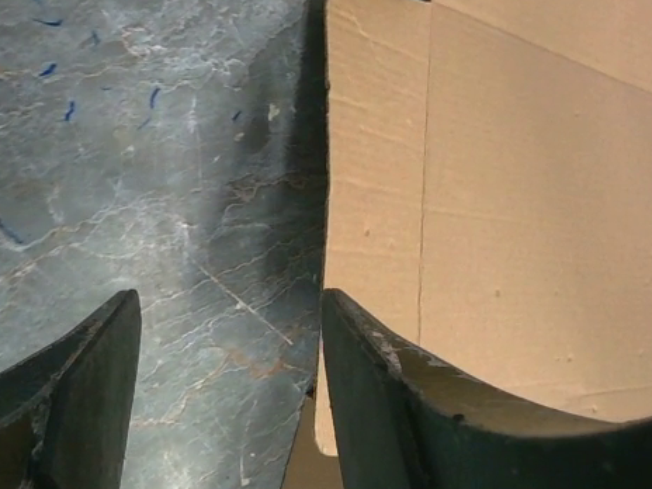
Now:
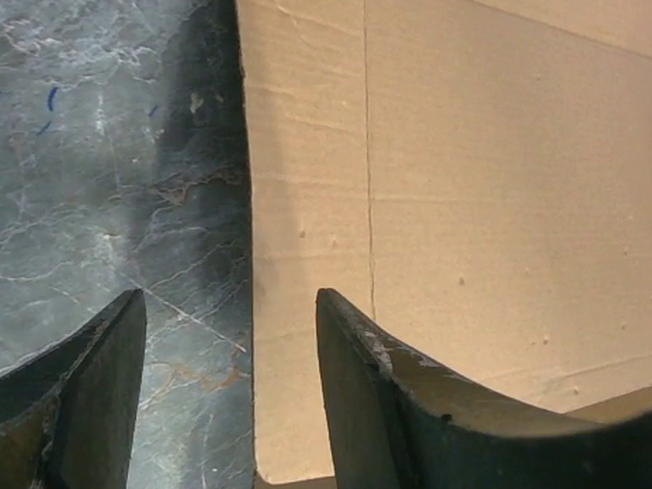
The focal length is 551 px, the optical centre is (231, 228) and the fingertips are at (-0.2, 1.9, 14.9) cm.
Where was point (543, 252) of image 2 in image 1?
[571, 275]
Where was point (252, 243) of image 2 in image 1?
[325, 237]
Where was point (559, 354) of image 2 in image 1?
[581, 373]
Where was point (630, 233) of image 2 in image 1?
[651, 267]
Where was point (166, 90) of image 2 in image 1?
[249, 98]
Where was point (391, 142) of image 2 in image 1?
[444, 160]
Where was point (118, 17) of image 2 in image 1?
[217, 31]
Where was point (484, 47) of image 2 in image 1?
[530, 82]
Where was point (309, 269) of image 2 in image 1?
[370, 266]
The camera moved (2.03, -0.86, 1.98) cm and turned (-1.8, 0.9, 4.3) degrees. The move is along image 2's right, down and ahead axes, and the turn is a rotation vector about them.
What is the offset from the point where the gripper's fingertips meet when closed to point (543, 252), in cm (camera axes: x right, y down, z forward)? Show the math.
Match in image 1: (571, 275)
Lens distortion: small
With the camera's turn undone = (571, 275) rotated by (1.8, -0.9, -4.3) degrees = (561, 232)
Shift in y = 232 − 252 = -20 px
Pixels from centre = 232 − 228 = 4 px
Depth = (focal length × move down − pixels from centre × move ahead) ÷ shift = (551 × (-0.86) − 4 × 1.98) ÷ (-20) = (-473.86 − 7.92) ÷ (-20) = -481.78 ÷ (-20) = 24.1 cm
Right of the camera ≈ 13.8 cm
Down from the camera ≈ 1.1 cm
From the fingertips = (right, down, depth) − fingertips = (13.8, 1.1, 24.1) − (-0.2, 1.9, 14.9) = (14.0, -0.8, 9.2) cm
Would closing now pinch that exact spot? no
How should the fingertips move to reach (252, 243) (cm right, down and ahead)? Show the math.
Match in image 1: (325, 237)
Lens distortion: small
With the camera's turn undone = (325, 237) rotated by (1.8, -0.9, -4.3) degrees = (316, 213)
Shift in x = 316 − 252 = 64 px
Pixels from centre = 316 − 231 = 85 px
Depth = (focal length × move right − pixels from centre × move ahead) ÷ shift = (551 × 2.03 − 85 × 1.98) ÷ 64 = (1118.53 − 168.3) ÷ 64 = 950.23 ÷ 64 = 14.8 cm
Right of the camera = (x − centre x) × depth ÷ focal length = (252 − 231) × 14.8 ÷ 551 = 0.6 cm
Down from the camera = (y − centre y) × depth ÷ focal length = (243 − 228) × 14.8 ÷ 551 = 0.4 cm
From the fingertips = (right, down, depth) − fingertips = (0.6, 0.4, 14.8) − (-0.2, 1.9, 14.9) = (0.8, -1.5, -0.1) cm
Would closing now pinch that exact spot? maybe
